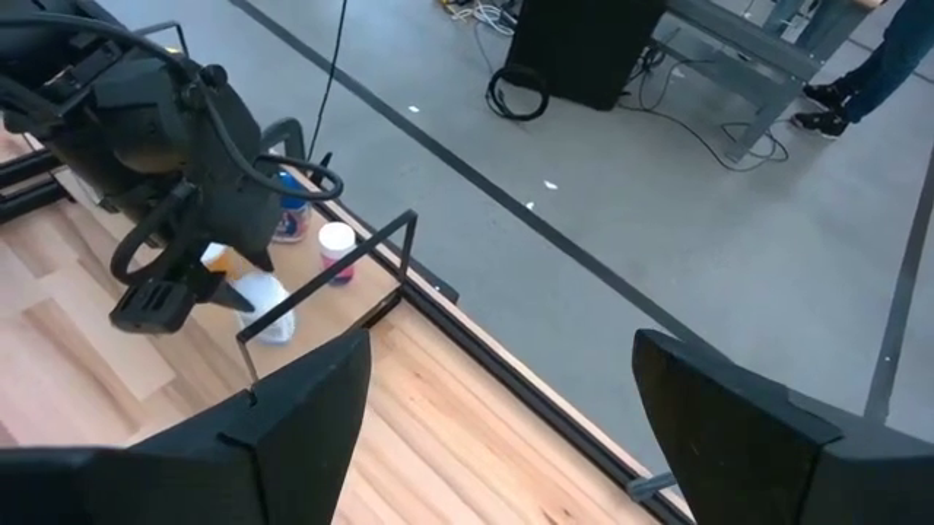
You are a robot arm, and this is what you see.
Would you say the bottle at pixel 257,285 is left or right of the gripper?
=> Left, I think.
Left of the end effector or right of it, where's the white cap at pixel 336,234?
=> Left.
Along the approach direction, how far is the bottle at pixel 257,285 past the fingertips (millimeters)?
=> Approximately 323 mm.
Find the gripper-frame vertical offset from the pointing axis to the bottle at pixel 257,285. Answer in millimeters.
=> The up/down move of the end effector in its own frame that lines it up with the bottle at pixel 257,285 is 123 mm down.
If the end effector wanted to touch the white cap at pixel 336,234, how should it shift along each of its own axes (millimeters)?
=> Move the gripper 149 mm left, 96 mm down and 400 mm forward.
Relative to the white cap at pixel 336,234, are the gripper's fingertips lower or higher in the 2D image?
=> In the 2D image, the gripper's fingertips appear lower than the white cap at pixel 336,234.
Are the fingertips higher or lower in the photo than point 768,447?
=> In the photo, the fingertips appear higher than point 768,447.
